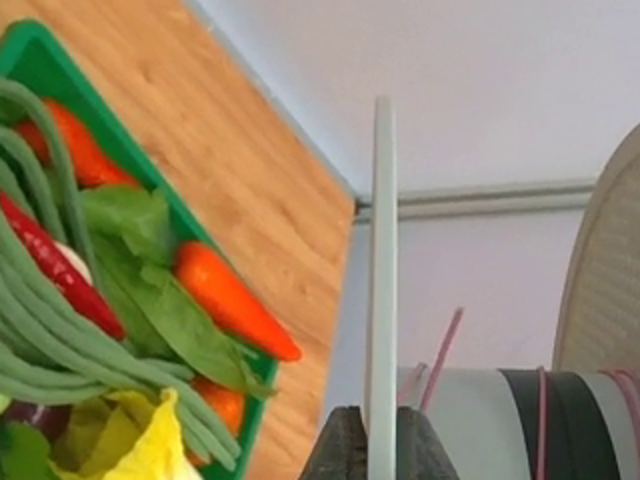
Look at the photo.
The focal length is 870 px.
[INFO] extra depth of the point at (435, 179) over the point at (47, 65): 0.50 metres
[INFO] extra depth of the point at (477, 153) over the point at (211, 67): 0.17 metres
[INFO] extra depth of the point at (605, 97) over the point at (609, 433): 0.71 metres
